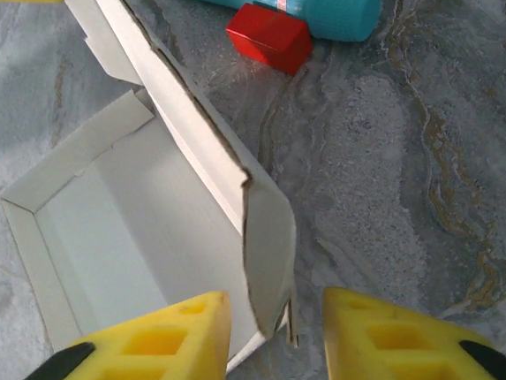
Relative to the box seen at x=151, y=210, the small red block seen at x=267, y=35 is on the right in the image.
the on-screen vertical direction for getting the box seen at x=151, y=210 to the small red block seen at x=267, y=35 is up
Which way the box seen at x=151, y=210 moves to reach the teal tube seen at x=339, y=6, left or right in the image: right.
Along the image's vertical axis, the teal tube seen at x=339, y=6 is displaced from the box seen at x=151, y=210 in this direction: up.
